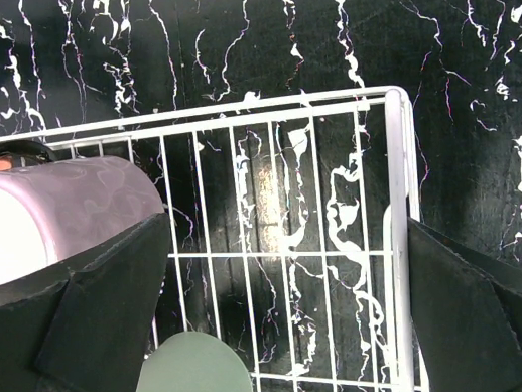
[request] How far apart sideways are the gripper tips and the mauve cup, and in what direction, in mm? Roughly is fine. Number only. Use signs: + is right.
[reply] -126
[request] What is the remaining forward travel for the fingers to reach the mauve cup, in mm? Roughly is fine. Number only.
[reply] 27
